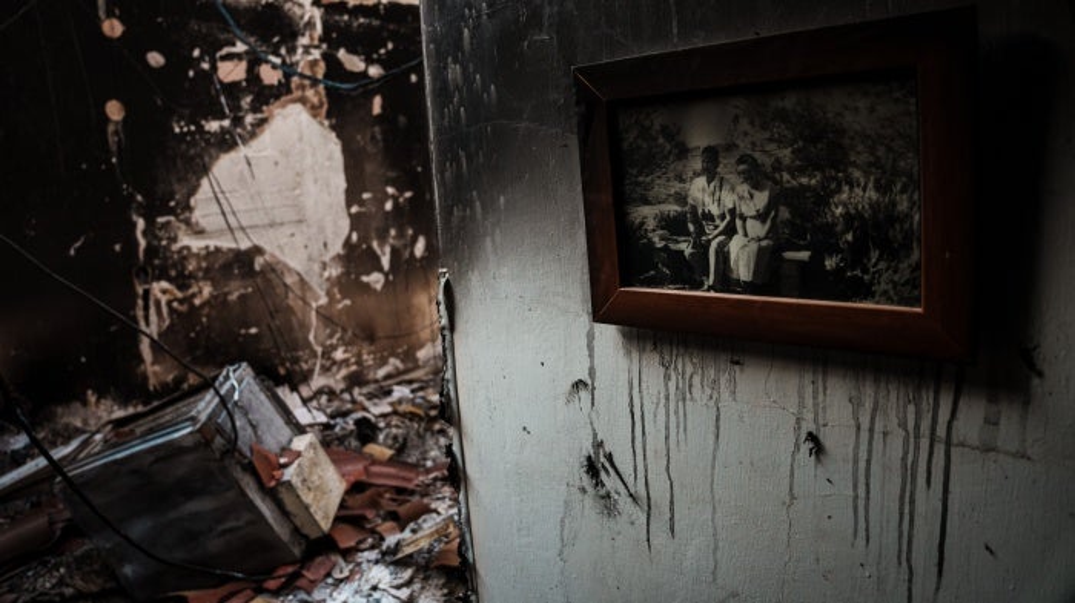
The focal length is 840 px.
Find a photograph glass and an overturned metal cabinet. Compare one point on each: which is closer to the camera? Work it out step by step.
Photograph glass: pixel (774, 192), depth: about 78.4 cm
Overturned metal cabinet: pixel (191, 487), depth: about 177.7 cm
Depths: 78.4 < 177.7
Closer: photograph glass
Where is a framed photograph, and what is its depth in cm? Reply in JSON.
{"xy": [787, 187], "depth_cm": 77.8}
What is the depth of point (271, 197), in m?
2.649
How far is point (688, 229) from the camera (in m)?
0.839
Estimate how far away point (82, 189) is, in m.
2.325
